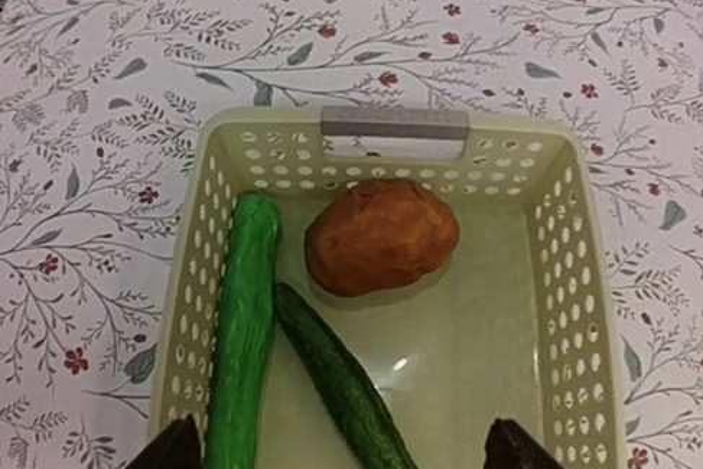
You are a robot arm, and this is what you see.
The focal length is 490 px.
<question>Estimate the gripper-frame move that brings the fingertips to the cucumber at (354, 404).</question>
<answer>right by 5 millimeters / down by 109 millimeters / forward by 105 millimeters</answer>
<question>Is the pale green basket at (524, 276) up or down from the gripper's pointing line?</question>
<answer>down</answer>
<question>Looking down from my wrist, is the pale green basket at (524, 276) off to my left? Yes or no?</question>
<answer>no</answer>
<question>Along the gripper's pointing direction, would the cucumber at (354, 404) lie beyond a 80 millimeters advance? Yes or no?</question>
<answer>yes</answer>
